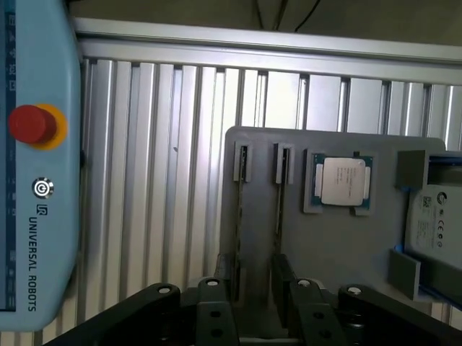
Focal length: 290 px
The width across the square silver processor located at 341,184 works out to 0.045 m.
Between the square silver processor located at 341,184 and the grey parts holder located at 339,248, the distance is 0.063 m.
